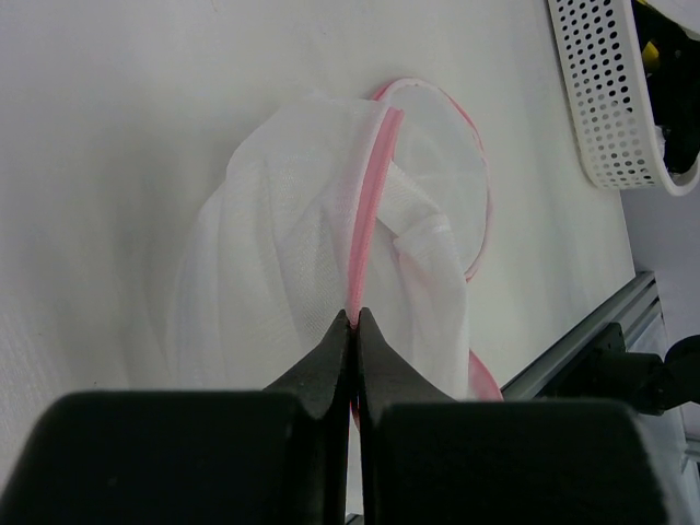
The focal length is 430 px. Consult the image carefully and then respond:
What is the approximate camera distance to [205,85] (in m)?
0.221

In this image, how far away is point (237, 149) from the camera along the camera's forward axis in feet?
0.747

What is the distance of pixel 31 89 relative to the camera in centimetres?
17.3

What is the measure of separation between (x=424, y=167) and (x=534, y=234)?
17.6cm

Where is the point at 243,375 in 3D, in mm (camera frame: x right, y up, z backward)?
(-55, -54, -209)

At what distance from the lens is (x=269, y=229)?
0.703 ft

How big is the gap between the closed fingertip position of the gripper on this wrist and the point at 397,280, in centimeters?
12.7

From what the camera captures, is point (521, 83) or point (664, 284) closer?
point (521, 83)

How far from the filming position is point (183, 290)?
205 mm

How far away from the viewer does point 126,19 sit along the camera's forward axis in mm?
199

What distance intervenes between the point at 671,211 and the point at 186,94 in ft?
2.299

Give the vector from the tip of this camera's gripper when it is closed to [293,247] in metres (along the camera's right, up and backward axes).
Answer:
(-0.027, 0.026, -0.050)

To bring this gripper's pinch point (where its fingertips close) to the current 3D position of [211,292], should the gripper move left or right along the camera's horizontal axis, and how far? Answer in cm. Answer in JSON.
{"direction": "left", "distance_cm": 6.9}

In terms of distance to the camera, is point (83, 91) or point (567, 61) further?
point (567, 61)

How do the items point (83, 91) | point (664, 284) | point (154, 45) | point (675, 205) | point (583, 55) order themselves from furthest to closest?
point (664, 284)
point (675, 205)
point (583, 55)
point (154, 45)
point (83, 91)

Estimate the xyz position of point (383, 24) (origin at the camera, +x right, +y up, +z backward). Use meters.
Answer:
(0.020, 0.178, -0.316)

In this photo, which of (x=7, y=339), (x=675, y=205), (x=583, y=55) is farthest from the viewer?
(x=675, y=205)

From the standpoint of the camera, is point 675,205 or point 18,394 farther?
point 675,205

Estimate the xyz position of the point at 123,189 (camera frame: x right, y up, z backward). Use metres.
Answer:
(-0.105, 0.034, -0.192)

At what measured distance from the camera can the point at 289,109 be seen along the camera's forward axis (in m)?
0.247

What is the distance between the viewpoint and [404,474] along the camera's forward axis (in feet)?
0.103

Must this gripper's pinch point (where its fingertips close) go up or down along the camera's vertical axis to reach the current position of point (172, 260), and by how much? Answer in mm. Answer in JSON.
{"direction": "up", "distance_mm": 20}

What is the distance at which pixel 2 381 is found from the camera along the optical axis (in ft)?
0.521

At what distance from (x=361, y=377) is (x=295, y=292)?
109 mm

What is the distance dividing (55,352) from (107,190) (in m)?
0.071

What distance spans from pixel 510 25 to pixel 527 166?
151mm
